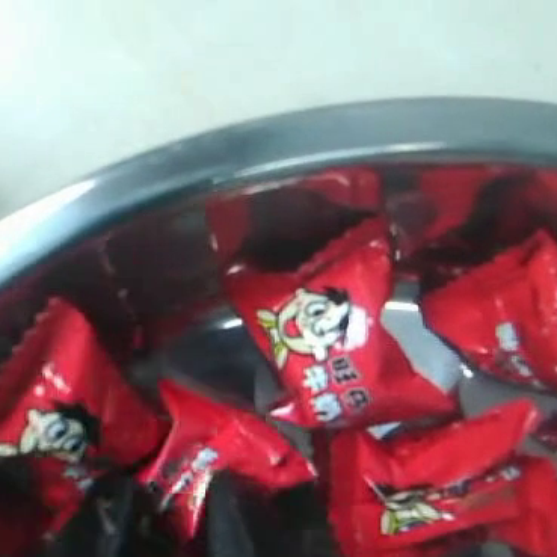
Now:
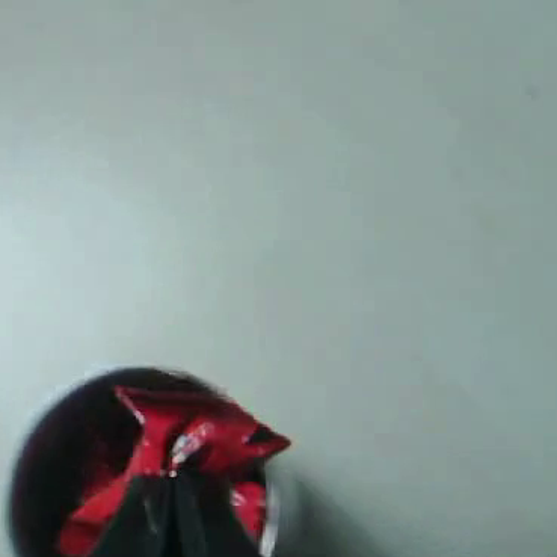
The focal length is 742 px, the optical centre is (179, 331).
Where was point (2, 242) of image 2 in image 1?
out of view
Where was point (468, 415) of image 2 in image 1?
out of view
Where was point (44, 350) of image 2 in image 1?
out of view
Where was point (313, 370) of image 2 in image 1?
out of view
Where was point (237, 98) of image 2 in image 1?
out of view
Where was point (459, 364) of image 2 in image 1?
out of view
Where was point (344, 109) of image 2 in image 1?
out of view
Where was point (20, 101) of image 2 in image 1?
out of view
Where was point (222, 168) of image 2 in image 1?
out of view
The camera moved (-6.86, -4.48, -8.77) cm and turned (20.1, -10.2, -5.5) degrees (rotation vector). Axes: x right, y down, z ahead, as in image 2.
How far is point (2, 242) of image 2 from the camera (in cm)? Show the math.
In image 1: out of view, so can't triangulate
Estimated depth ≈ 30.7 cm
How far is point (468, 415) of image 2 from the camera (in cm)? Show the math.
In image 1: out of view, so can't triangulate
Estimated depth ≈ 24.6 cm
